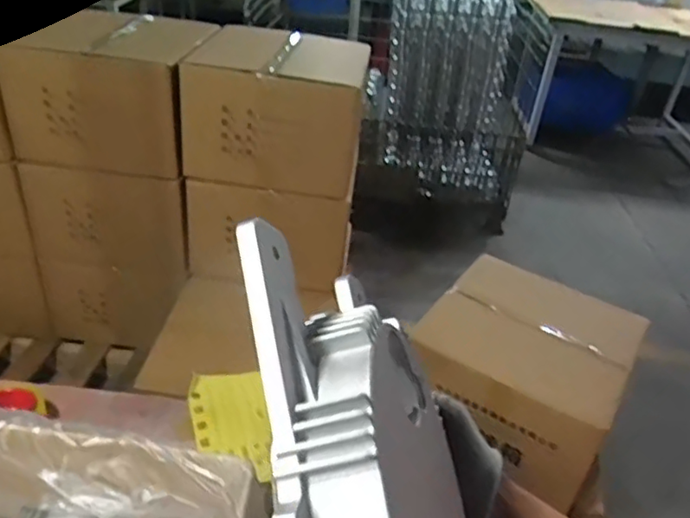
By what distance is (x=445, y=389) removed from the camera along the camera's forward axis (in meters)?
1.233

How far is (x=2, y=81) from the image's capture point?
1.403 metres

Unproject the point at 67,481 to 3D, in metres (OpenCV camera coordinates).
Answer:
(-0.226, 0.181, 0.494)

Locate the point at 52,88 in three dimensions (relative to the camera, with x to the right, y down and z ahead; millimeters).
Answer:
(-678, -394, 1404)

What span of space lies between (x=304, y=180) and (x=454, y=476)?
1.127m

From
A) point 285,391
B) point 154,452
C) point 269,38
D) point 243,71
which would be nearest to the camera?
point 285,391

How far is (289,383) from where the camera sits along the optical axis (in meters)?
0.258

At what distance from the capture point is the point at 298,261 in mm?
1570

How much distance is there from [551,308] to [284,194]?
2.290 feet

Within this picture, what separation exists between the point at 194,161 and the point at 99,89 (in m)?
0.262

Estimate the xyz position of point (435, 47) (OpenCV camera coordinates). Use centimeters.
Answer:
(40.4, -94.9, 271.8)

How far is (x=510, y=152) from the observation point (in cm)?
256.9

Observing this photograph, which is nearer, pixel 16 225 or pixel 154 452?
pixel 154 452

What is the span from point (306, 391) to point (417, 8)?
2650 mm

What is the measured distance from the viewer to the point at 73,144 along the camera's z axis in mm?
1475

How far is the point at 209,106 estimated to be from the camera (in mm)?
1397

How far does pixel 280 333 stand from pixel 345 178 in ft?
3.880

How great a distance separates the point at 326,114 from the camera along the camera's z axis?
52.90 inches

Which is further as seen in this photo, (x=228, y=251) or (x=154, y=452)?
(x=228, y=251)

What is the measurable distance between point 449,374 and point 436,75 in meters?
1.945

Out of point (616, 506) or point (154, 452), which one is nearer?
point (154, 452)

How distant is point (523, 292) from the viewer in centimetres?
141.6

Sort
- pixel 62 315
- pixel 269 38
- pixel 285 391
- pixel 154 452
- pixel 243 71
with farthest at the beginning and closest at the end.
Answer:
1. pixel 62 315
2. pixel 269 38
3. pixel 243 71
4. pixel 154 452
5. pixel 285 391
